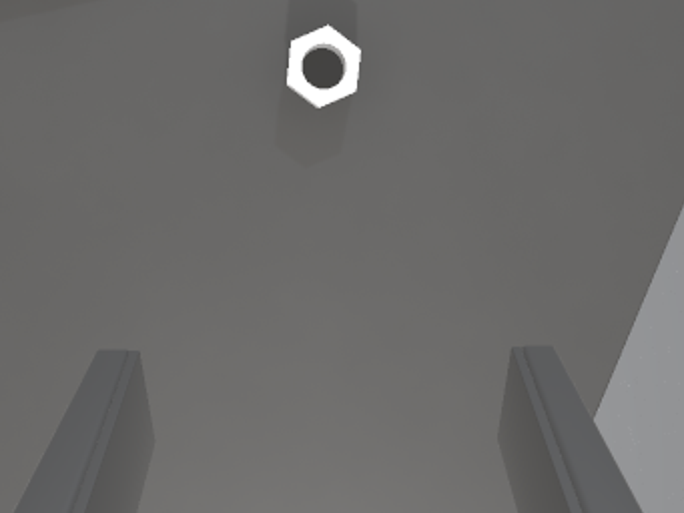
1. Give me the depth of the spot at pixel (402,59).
28.0 cm.
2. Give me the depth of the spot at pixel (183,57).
27.3 cm.
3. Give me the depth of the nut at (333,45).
26.4 cm.
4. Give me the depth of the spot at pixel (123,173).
27.9 cm.
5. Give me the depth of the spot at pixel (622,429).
130.2 cm.
